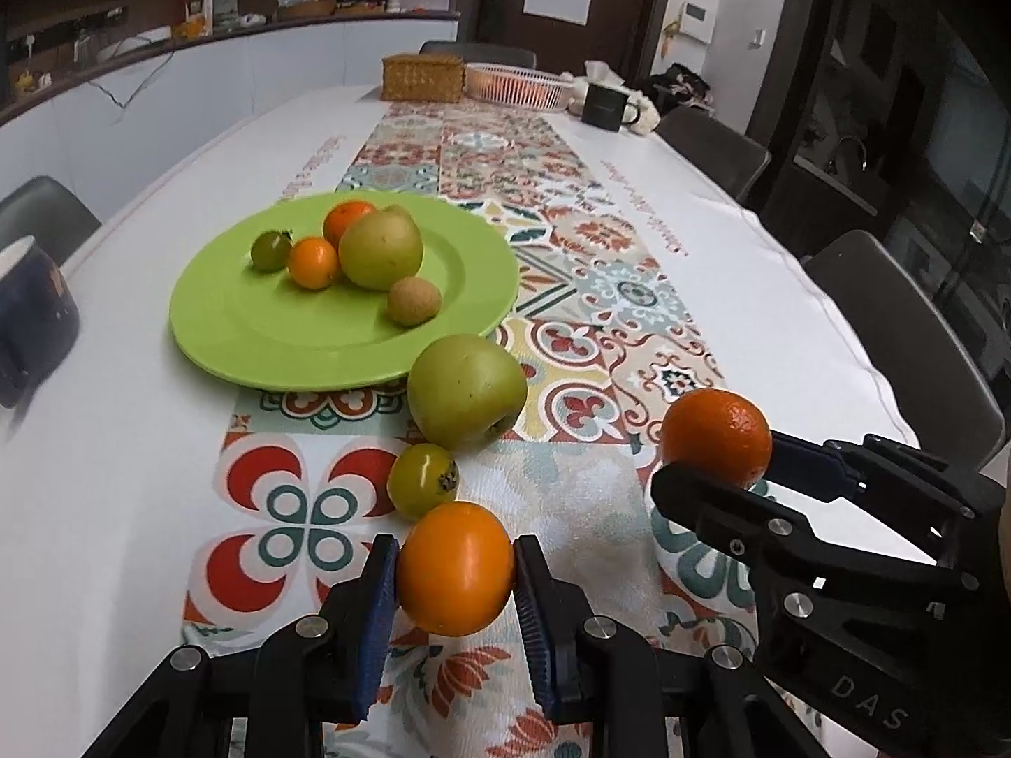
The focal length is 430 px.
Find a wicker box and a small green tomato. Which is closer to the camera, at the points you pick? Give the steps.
Wicker box: at (421, 75), depth: about 60.1 cm
Small green tomato: at (421, 480), depth: about 15.3 cm
Compare the depths: 15.3 < 60.1
Answer: small green tomato
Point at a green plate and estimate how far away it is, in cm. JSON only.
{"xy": [236, 327], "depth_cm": 21.2}
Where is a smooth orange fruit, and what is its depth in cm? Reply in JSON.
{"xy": [456, 568], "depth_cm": 10.1}
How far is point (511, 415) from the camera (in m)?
0.172
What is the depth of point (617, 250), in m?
0.320
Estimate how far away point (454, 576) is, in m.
0.100
